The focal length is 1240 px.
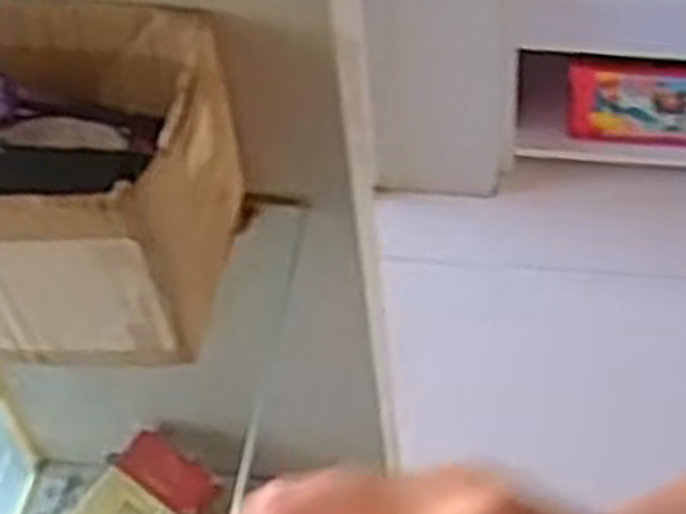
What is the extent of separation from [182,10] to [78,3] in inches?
1.64

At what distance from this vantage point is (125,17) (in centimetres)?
50.8

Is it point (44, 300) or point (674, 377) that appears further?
point (674, 377)

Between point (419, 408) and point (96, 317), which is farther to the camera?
point (419, 408)

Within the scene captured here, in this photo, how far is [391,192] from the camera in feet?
5.826

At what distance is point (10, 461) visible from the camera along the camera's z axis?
0.766 meters

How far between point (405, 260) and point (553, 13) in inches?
15.63

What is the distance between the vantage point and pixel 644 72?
1.616 metres

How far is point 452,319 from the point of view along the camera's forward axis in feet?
5.729

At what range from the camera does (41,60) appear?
524mm

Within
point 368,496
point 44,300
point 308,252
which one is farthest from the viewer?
point 308,252

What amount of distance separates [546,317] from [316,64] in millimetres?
1269

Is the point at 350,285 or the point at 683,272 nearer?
the point at 350,285

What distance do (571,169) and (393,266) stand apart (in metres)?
0.292

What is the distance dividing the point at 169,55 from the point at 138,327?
109 mm

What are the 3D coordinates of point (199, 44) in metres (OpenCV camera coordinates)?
(-0.055, -0.082, 0.487)

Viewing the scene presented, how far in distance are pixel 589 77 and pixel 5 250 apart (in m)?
1.268

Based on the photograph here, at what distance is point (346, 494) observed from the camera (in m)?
0.312

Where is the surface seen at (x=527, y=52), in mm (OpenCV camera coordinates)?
(243, -271, 1609)

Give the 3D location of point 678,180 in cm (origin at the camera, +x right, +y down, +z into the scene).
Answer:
(48.0, -10.9, 172.5)

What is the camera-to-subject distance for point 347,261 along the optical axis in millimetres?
619

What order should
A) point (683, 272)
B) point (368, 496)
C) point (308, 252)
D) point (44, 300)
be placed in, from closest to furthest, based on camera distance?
1. point (368, 496)
2. point (44, 300)
3. point (308, 252)
4. point (683, 272)

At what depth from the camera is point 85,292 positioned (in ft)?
1.609
